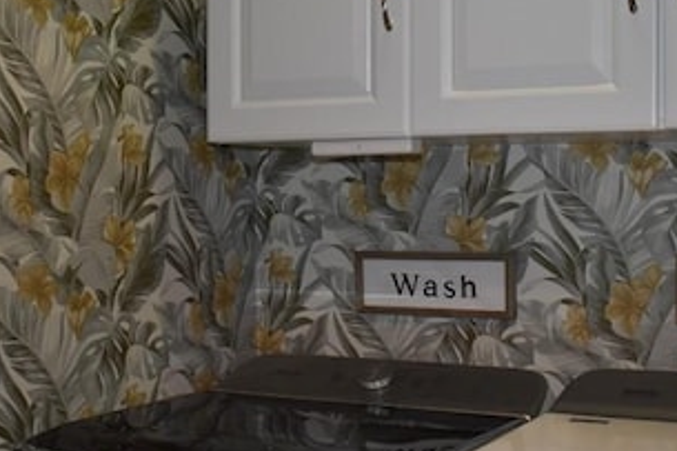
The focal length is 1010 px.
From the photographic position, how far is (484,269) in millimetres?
2089

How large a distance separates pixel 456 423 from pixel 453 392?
0.20 metres

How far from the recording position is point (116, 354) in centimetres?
215

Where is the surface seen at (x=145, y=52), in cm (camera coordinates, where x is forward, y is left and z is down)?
(221, 41, -37)

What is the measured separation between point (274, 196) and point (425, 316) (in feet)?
1.49

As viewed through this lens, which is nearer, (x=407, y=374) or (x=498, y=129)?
(x=498, y=129)

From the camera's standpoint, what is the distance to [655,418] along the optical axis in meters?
1.79

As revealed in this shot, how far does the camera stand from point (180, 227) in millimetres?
2315

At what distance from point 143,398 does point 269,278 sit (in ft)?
1.26

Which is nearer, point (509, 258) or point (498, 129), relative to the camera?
point (498, 129)

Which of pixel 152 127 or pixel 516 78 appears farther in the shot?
pixel 152 127

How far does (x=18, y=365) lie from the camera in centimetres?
190

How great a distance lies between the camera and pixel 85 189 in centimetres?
206

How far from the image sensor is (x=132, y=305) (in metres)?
2.19

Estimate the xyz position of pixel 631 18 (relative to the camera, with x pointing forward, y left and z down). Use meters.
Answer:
(1.62, -0.48, -0.34)

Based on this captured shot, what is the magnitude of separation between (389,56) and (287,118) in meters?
0.24

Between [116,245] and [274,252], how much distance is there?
1.21 feet

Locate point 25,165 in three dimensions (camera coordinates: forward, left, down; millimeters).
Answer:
(1915, 572, -110)

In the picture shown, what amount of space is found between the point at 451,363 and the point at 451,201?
1.13 feet

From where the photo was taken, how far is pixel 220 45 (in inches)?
79.0

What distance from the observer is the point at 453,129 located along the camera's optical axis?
5.84 ft
